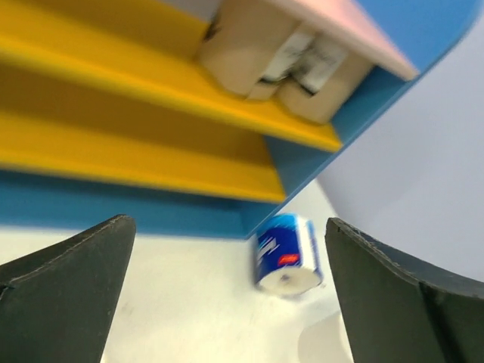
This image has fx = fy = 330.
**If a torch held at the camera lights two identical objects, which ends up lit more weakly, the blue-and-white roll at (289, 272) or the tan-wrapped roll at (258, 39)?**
the blue-and-white roll

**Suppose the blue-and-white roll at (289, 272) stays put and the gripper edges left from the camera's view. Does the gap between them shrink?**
no

